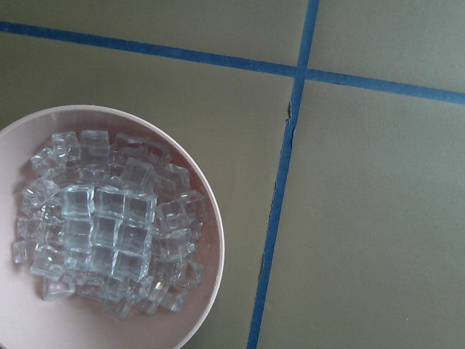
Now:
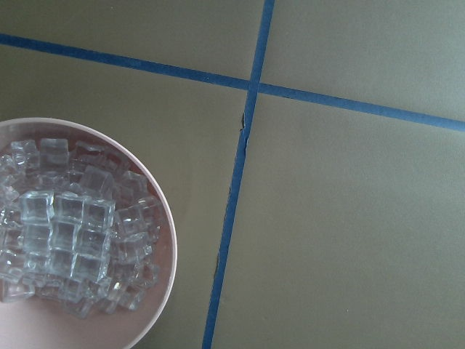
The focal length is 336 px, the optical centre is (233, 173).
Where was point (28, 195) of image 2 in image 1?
[69, 189]
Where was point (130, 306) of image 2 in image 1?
[172, 307]
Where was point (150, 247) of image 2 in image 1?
[192, 245]
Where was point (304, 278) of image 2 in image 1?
[357, 282]
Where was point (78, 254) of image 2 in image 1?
[119, 251]
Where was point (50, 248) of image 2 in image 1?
[91, 244]
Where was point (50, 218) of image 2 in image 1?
[91, 213]
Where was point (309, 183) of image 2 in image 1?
[362, 177]
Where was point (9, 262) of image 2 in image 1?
[49, 259]
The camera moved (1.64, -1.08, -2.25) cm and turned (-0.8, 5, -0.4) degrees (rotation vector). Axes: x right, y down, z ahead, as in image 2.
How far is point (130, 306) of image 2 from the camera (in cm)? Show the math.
Same point in image 1: (172, 307)
Lens distortion: small
Without the rotation = (172, 307) rotated by (0.8, -5, 0.4) degrees = (141, 304)
Shift in x = 141 - 130 = 11 px
Pixels from centre = 141 - 233 = -92 px
Depth = (focal length · move right - pixels from centre · move ahead) / shift = (336 · 1.64 - (-92) · (-2.25)) / 11 = (551.04 - 207) / 11 = 344.04 / 11 = 31.3 cm
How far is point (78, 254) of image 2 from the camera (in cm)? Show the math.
Same point in image 1: (119, 251)
Lens distortion: small
Without the rotation = (119, 251) rotated by (0.8, -5, 0.4) degrees = (85, 248)
Shift in x = 85 - 78 = 7 px, too small to triangulate
Depth by eye ≈ 30.0 cm
